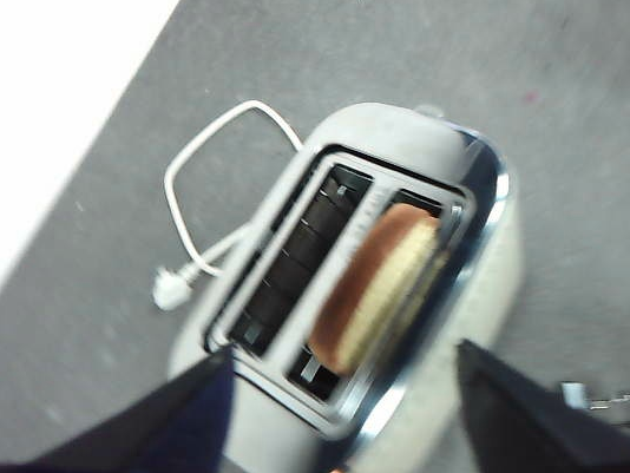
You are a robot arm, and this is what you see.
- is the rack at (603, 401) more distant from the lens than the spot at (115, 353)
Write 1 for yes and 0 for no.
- 0
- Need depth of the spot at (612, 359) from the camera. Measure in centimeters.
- 42 cm
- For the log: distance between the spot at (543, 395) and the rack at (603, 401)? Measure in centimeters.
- 39 cm
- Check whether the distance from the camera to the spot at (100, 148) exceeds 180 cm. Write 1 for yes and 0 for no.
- 0
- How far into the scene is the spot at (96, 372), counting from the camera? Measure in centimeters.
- 61 cm
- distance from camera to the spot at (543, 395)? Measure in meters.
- 0.08 m
